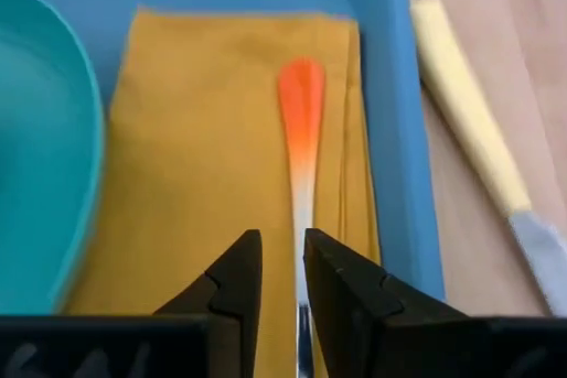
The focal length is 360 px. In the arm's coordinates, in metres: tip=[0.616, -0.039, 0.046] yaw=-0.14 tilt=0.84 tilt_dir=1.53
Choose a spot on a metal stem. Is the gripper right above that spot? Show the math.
Metal stem: at (302, 219)
Spot straight below the gripper: (282, 263)
Gap right in the picture ≈ 0.009 m
Gap up in the picture ≈ 0.015 m
Picture right, in the arm's axes = (cos(yaw), sin(yaw)) = (cos(-0.14), sin(-0.14)) = (0.990, -0.140)
Picture up, in the arm's axes = (-sin(yaw), cos(yaw)) = (0.140, 0.990)
Move = gap right * picture right + gap up * picture up = 0.009 * (0.990, -0.140) + 0.015 * (0.140, 0.990) = (0.011, 0.014) m
Target = tip + move = (0.616, -0.039) + (0.011, 0.014) = (0.627, -0.025) m
Distance to move = sqrt(0.011^2 + 0.014^2) = 0.018 m
Lined up (within 0.02 m)? 0.018 < 0.02, so yes
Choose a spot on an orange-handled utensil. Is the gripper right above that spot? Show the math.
Orange-handled utensil: at (300, 112)
Spot straight below the gripper: (282, 263)
Gap right in the picture ≈ 0.011 m
Gap up in the picture ≈ 0.064 m
Picture right, in the arm's axes = (cos(yaw), sin(yaw)) = (cos(-0.14), sin(-0.14)) = (0.990, -0.140)
Picture up, in the arm's axes = (-sin(yaw), cos(yaw)) = (0.140, 0.990)
Move = gap right * picture right + gap up * picture up = 0.011 * (0.990, -0.140) + 0.064 * (0.140, 0.990) = (0.020, 0.062) m
Target = tip + move = (0.616, -0.039) + (0.020, 0.062) = (0.636, 0.023) m
Distance to move = sqrt(0.020^2 + 0.062^2) = 0.065 m
Lined up (within 0.02 m)? 0.065 >= 0.02, so no
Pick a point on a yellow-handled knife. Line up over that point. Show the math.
Yellow-handled knife: at (471, 125)
Spot straight below the gripper: (282, 263)
Gap right in the picture ≈ 0.083 m
Gap up in the picture ≈ 0.057 m
Picture right, in the arm's axes = (cos(yaw), sin(yaw)) = (cos(-0.14), sin(-0.14)) = (0.990, -0.140)
Picture up, in the arm's axes = (-sin(yaw), cos(yaw)) = (0.140, 0.990)
Move = gap right * picture right + gap up * picture up = 0.083 * (0.990, -0.140) + 0.057 * (0.140, 0.990) = (0.090, 0.045) m
Target = tip + move = (0.616, -0.039) + (0.090, 0.045) = (0.706, 0.006) m
Distance to move = sqrt(0.090^2 + 0.045^2) = 0.101 m
Already lined up (within 0.02 m)? 0.101 >= 0.02, so no
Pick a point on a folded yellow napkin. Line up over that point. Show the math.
Folded yellow napkin: at (212, 136)
Spot straight below the gripper: (282, 263)
Gap right in the picture ≈ -0.028 m
Gap up in the picture ≈ 0.057 m
Picture right, in the arm's axes = (cos(yaw), sin(yaw)) = (cos(-0.14), sin(-0.14)) = (0.990, -0.140)
Picture up, in the arm's axes = (-sin(yaw), cos(yaw)) = (0.140, 0.990)
Move = gap right * picture right + gap up * picture up = -0.028 * (0.990, -0.140) + 0.057 * (0.140, 0.990) = (-0.020, 0.060) m
Target = tip + move = (0.616, -0.039) + (-0.020, 0.060) = (0.596, 0.021) m
Distance to move = sqrt((-0.020)^2 + 0.060^2) = 0.063 m
Already lined up (within 0.02 m)? 0.063 >= 0.02, so no
